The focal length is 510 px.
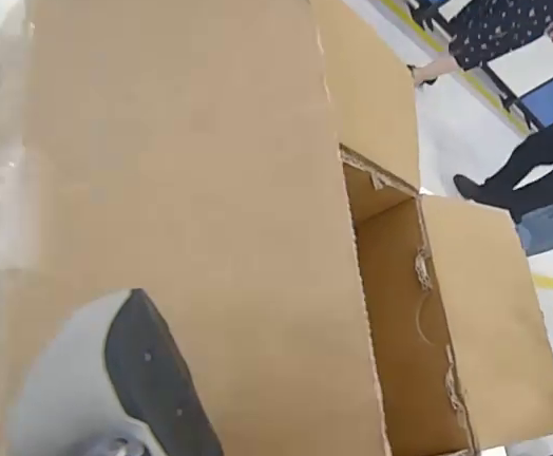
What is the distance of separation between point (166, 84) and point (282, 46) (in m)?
0.043

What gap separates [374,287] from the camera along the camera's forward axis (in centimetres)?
44.9

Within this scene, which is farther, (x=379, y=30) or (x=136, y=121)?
(x=379, y=30)

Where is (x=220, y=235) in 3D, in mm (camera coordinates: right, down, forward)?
(-17, 3, 165)

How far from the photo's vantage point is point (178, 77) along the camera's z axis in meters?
0.193

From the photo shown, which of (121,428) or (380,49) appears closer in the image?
(121,428)

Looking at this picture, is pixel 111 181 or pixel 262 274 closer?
pixel 262 274

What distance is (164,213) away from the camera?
175mm

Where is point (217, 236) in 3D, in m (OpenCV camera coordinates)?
(-0.018, 0.003, 0.166)

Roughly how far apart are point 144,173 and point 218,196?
0.097 feet

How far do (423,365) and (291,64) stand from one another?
296 millimetres

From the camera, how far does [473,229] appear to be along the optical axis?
1.531 feet

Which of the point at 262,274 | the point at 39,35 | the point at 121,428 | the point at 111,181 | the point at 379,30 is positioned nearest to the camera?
the point at 121,428

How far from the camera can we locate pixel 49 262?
192 millimetres

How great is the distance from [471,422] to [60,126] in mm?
324

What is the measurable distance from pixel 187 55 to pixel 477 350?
0.327m

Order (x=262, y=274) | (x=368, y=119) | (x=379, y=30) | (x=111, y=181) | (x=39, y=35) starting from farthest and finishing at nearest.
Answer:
(x=379, y=30) > (x=368, y=119) > (x=39, y=35) > (x=111, y=181) > (x=262, y=274)

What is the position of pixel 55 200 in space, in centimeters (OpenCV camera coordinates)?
(-7.6, -0.9, 20.0)

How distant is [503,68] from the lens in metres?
3.604

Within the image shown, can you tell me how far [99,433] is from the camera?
3.42 inches

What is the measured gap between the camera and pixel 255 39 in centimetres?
18.7

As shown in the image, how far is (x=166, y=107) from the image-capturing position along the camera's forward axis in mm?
190

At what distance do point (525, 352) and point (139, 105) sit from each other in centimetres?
39.8
